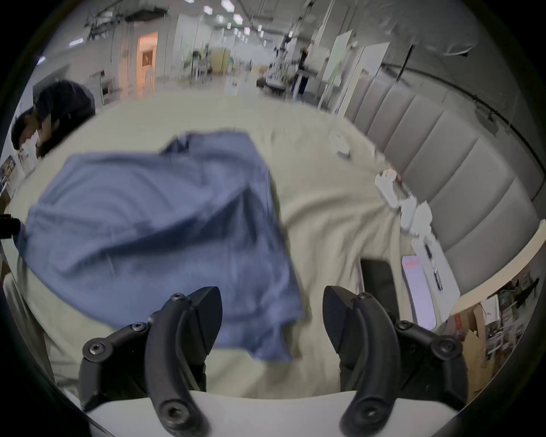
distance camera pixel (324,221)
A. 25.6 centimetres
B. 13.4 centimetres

A

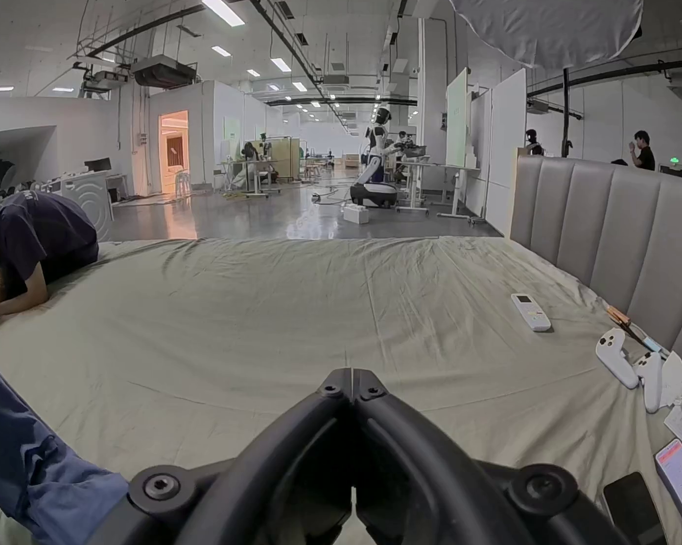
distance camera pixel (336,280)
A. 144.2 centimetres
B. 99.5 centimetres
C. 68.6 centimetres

C

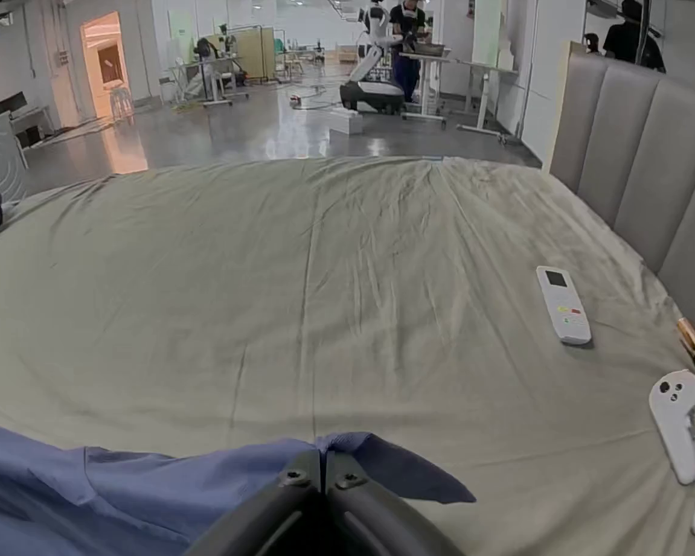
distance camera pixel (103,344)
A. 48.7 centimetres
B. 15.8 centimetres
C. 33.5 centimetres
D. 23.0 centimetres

C

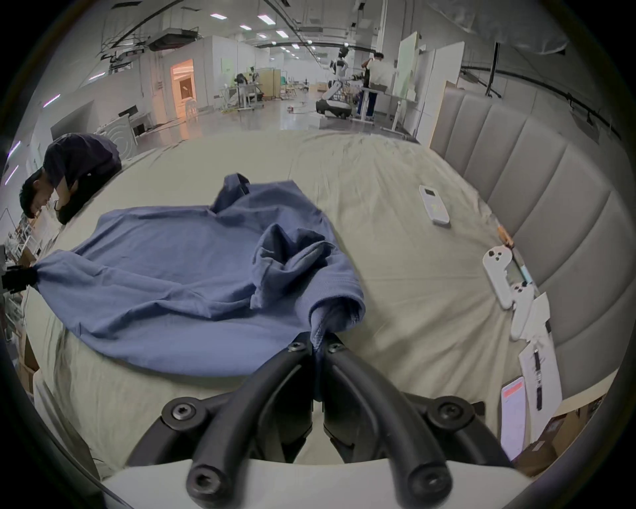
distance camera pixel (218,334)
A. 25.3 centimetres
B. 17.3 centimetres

B

